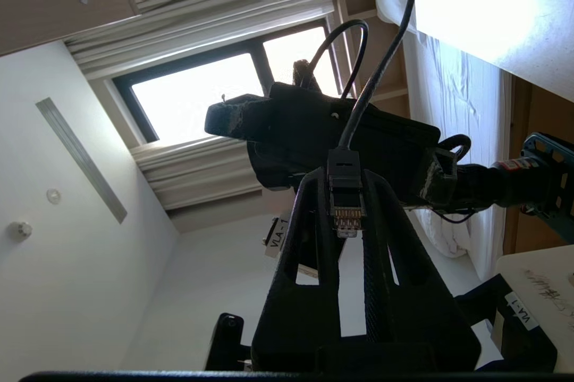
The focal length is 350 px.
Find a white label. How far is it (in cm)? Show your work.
Position in the image: (522, 313)
Endpoints: (507, 294), (533, 328)
Span in the image = √((533 - 507)² + (328 - 294)²) = 43 px
Actual span ≈ 3.5 cm
Distance = focal length · actual span / span in the image = 350 · 3.5 / 43 = 28.5 cm
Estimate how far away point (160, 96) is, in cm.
261.3
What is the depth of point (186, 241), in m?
2.956
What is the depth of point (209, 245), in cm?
284.3
